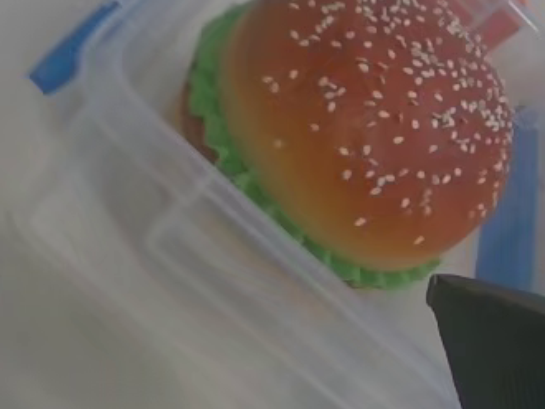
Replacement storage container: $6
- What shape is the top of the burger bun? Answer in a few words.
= A rounded dome
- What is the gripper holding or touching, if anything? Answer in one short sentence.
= The gripper doesn't appear to be holding or touching anything.
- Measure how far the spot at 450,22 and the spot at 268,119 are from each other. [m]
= 0.074
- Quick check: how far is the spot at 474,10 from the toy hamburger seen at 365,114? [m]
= 0.145
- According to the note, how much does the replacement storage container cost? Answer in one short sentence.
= The replacement storage container costs $6.
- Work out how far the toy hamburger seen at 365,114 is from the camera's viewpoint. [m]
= 0.180
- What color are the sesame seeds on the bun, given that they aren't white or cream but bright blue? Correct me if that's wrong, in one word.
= Cream
